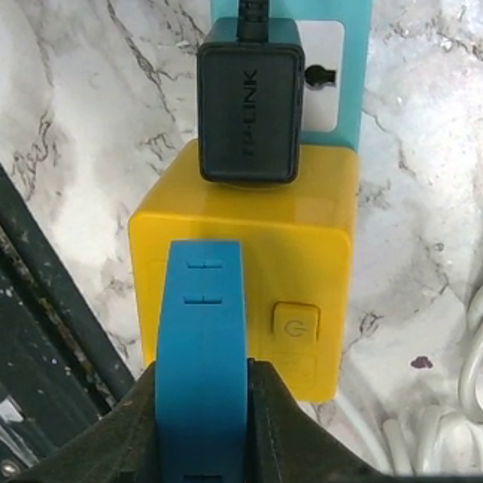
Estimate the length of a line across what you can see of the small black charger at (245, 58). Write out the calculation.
Actual span ≈ 2.5 cm
Edge pixels: (197, 58), (303, 58)
Span in pixels = 303 − 197 = 106 px
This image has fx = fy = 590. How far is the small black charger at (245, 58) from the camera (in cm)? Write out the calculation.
Distance from the camera = focal length × actual span ÷ span in pixels = 590 × 2.5 ÷ 106 = 13.9 cm
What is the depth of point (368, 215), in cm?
23.9
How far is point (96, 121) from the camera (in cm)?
23.4
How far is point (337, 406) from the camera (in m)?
0.295
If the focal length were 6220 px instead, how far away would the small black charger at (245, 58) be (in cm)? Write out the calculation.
Distance from the camera = focal length × actual span ÷ span in pixels = 6220 × 2.5 ÷ 106 = 146.7 cm
